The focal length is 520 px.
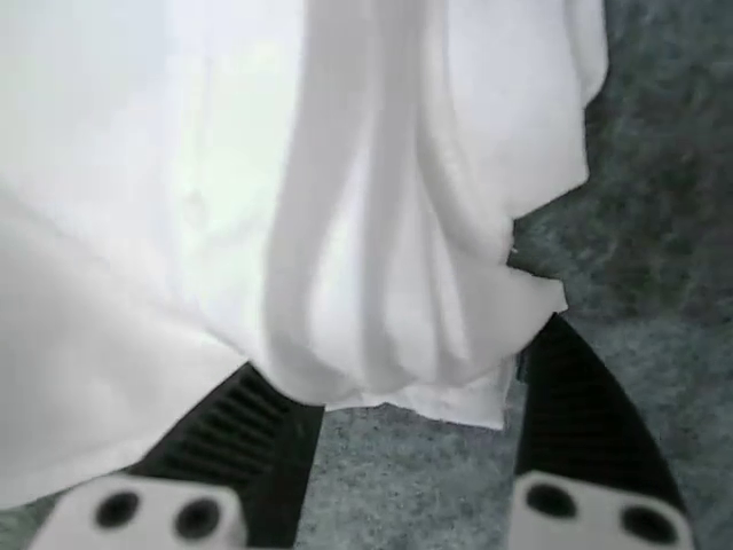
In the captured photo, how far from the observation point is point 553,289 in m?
0.114

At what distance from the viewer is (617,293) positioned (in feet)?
0.374

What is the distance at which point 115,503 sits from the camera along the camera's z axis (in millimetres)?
73

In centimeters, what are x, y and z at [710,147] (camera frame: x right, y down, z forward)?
(6.4, -2.2, 9.5)

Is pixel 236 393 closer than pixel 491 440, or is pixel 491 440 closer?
pixel 236 393

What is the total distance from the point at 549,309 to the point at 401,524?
0.327ft

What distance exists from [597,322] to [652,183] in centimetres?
3.4

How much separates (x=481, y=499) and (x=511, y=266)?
0.085 m

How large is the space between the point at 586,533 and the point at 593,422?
0.076 feet

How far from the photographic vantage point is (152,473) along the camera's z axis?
3.14 inches

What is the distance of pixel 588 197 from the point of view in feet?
0.335

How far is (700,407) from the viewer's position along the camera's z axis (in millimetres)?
131

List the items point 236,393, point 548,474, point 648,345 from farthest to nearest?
point 648,345
point 236,393
point 548,474

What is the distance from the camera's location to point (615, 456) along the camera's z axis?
0.081 metres

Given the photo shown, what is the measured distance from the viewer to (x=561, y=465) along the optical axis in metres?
0.079

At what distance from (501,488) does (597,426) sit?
7.9cm

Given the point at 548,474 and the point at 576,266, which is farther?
the point at 576,266

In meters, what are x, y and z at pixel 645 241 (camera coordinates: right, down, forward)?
(0.058, -0.005, 0.106)

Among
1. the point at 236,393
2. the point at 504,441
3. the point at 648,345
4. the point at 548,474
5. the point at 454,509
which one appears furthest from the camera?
the point at 454,509

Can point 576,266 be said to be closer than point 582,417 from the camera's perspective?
No

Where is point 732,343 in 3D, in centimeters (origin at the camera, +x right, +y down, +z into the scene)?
(8.5, 1.7, 11.9)

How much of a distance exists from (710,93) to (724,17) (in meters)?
0.012

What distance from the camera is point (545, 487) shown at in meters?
0.075
